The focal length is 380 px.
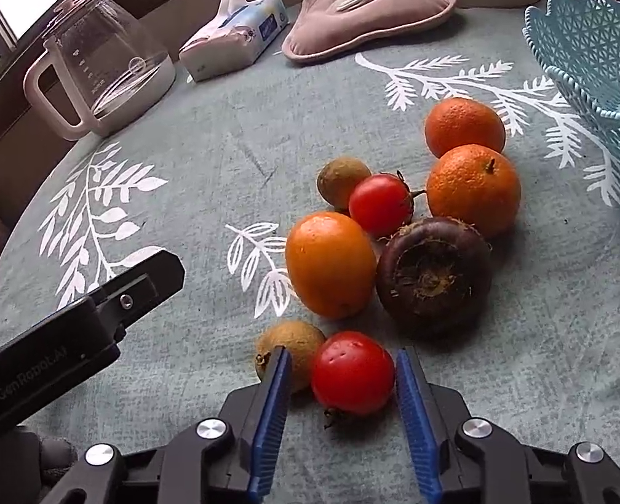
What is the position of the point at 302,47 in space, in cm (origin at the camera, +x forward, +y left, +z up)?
(31.8, 1.0, 19.2)

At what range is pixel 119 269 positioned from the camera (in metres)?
0.24

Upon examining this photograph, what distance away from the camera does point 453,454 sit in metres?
0.07

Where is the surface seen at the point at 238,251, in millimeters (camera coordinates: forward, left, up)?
(203, 39, 0)

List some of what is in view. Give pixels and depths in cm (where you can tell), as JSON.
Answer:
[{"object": "dark purple fruit", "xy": [433, 276], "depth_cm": 12.5}, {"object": "small brown fruit", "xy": [291, 346]}, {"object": "blue lattice basket", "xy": [591, 44], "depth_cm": 16.5}]

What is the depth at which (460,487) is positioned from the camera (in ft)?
0.19

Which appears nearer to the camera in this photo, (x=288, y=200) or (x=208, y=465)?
(x=208, y=465)

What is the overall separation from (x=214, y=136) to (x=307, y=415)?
0.797 feet

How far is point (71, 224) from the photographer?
1.065 ft

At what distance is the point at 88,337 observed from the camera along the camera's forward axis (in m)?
0.10

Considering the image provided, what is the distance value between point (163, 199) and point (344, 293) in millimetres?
193

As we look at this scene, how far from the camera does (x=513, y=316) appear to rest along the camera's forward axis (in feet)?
0.41

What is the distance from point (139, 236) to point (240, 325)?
0.429 ft

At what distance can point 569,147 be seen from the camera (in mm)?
157

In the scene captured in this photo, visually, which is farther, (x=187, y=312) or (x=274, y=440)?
(x=187, y=312)

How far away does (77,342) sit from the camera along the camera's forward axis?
0.09m

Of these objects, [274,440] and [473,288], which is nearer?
[274,440]

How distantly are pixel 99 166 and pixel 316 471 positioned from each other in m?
0.40
